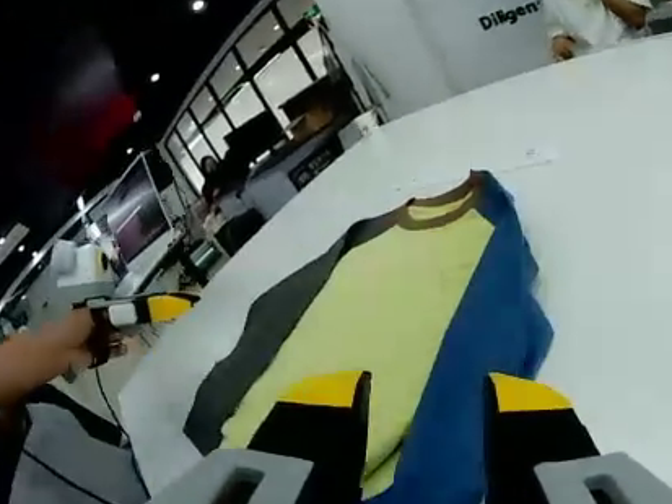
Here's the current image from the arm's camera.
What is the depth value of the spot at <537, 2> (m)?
The spot at <537, 2> sits about 1.621 meters away.

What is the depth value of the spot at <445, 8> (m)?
The spot at <445, 8> sits about 2.026 meters away.

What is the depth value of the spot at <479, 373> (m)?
The spot at <479, 373> sits about 0.178 meters away.

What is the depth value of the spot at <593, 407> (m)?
The spot at <593, 407> sits about 0.133 meters away.

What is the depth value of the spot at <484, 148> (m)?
The spot at <484, 148> sits about 0.496 meters away.

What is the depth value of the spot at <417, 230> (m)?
The spot at <417, 230> sits about 0.400 meters away.

